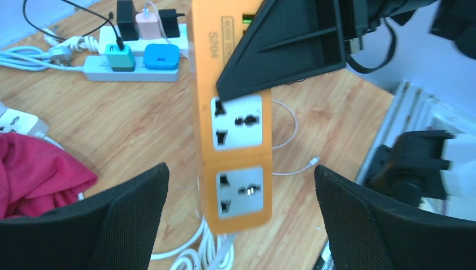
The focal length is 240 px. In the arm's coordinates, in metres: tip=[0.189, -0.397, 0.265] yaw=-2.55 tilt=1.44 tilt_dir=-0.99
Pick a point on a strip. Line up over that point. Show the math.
Strip: pixel (236, 129)
Where the gripper would land: (237, 182)
Offset right in the image ≈ -0.005 m
Offset up in the image ≈ 0.027 m
Image right, in the arm's axes = (cos(yaw), sin(yaw)) = (cos(-2.55), sin(-2.55)) = (-0.830, -0.558)
Image up, in the arm's axes = (-sin(yaw), cos(yaw)) = (0.558, -0.830)
Move = offset right × image right + offset up × image up = -0.005 × (-0.830, -0.558) + 0.027 × (0.558, -0.830) = (0.019, -0.020) m
Target = tip + move = (0.189, -0.397) + (0.019, -0.020) = (0.208, -0.417) m
Length of the move = √(0.019² + (-0.020)²) = 0.028 m
Lined up to begin with (within 0.02 m)? 0.028 ≥ 0.02, so no
